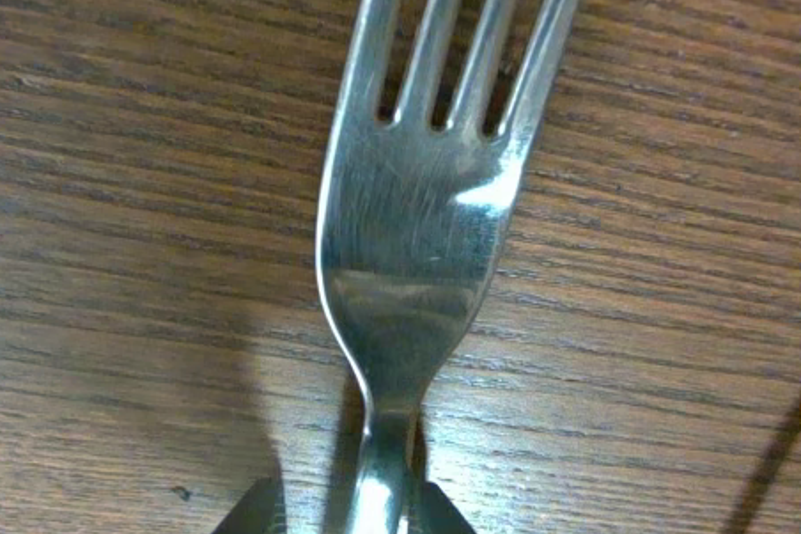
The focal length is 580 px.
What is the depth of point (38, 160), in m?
0.076
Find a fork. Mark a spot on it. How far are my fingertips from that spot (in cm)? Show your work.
Where the fingertips would meet: at (339, 507), depth ≈ 9.5 cm
Fork: at (419, 180), depth ≈ 7.6 cm
Forward = object depth - fingertip depth = 7.6 - 9.5 = -1.9 cm
Right of the fingertips ≈ 1.1 cm
Down from the fingertips ≈ -5.0 cm
Distance = √(forward² + right² + down²) = √((-1.9)² + 1.1² + (-5.0)²) = 5.5 cm
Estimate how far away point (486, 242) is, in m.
0.079
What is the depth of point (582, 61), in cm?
7.5
